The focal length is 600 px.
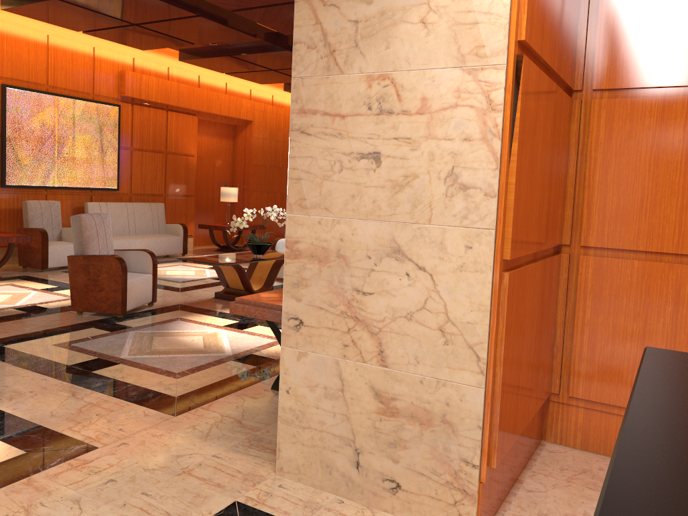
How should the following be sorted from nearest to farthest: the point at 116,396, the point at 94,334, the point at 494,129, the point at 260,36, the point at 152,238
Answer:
the point at 494,129, the point at 116,396, the point at 94,334, the point at 260,36, the point at 152,238

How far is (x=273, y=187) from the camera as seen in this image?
13806 millimetres

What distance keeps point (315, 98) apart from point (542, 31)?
0.96 meters

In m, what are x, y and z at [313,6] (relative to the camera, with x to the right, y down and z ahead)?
(-0.13, -0.97, 2.53)

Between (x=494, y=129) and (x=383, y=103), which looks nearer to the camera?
(x=494, y=129)

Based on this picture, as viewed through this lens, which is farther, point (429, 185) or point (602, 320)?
point (602, 320)

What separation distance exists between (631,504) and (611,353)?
2991mm

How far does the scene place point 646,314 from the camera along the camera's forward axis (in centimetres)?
295

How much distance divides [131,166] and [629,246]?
362 inches

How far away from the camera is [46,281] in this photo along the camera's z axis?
751cm

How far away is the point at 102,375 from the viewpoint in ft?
13.1

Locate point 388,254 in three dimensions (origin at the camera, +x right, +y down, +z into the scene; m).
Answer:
(0.18, 0.08, 2.40)

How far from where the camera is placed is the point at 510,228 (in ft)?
7.23

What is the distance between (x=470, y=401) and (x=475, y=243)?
0.60 metres

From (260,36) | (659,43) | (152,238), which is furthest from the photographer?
(152,238)

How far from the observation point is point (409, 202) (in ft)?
7.71

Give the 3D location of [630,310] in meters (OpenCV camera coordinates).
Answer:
(1.44, 0.38, 2.98)

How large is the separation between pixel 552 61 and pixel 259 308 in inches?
84.7

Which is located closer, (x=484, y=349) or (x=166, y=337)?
(x=484, y=349)

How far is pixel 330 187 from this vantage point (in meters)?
2.53

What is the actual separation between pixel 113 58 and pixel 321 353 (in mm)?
8970

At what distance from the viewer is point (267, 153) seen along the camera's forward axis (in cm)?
1353

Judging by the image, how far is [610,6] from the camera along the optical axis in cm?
298
